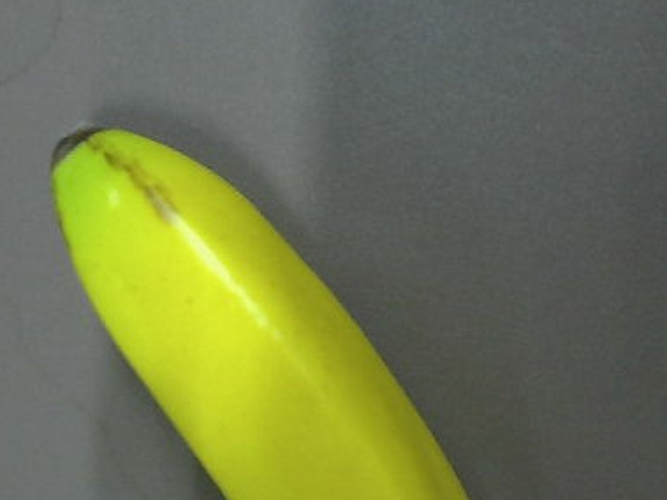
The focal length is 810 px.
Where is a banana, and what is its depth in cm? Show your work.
Position in the image: (282, 397)
Opposite edges: (209, 472), (384, 366)
Size in pixels = √((384 - 209)² + (472 - 366)²) = 205 px
Real size ≈ 3.9 cm
Depth = focal length · real size / size in pixels = 810 · 3.9 / 205 = 15.4 cm
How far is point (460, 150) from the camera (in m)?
0.18
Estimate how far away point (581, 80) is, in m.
0.17
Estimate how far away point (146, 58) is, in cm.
18.7
